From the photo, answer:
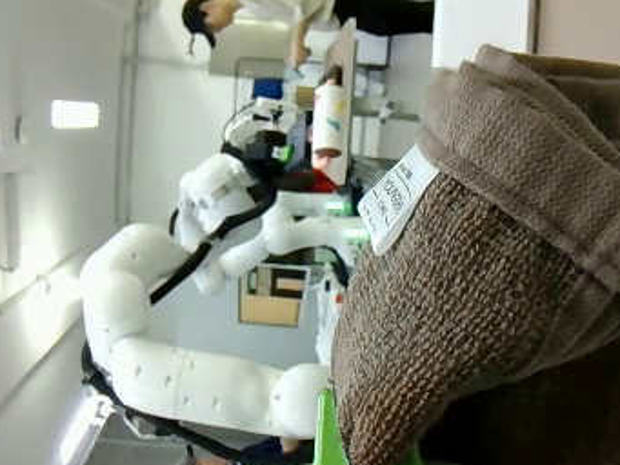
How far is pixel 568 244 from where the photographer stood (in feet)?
0.347

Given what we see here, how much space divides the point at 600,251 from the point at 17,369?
13.874 ft

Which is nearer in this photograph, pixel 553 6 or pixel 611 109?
pixel 611 109

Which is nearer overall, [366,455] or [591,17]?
[366,455]

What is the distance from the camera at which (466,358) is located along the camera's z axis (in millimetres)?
107

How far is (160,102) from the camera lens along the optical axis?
553.9cm

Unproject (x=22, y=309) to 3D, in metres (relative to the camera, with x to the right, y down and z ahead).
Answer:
(-1.800, 0.479, 3.878)

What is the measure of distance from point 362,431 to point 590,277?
47 millimetres

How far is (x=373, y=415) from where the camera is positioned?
11.1 centimetres

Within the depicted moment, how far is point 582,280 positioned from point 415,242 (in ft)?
0.099

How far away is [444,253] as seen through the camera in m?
0.113

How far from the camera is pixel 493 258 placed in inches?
4.31

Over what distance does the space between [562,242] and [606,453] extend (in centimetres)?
5.4

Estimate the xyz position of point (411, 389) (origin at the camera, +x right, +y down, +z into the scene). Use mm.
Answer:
(17, 27, 109)

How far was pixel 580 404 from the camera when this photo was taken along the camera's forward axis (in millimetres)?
127

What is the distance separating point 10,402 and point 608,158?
414.9cm

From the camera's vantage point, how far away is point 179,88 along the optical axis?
5518 mm

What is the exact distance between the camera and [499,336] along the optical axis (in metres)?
0.106

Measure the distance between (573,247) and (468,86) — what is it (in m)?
0.035

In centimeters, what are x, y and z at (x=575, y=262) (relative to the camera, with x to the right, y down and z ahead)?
(4.5, 0.5, 10.6)

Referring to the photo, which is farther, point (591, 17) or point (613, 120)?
point (591, 17)
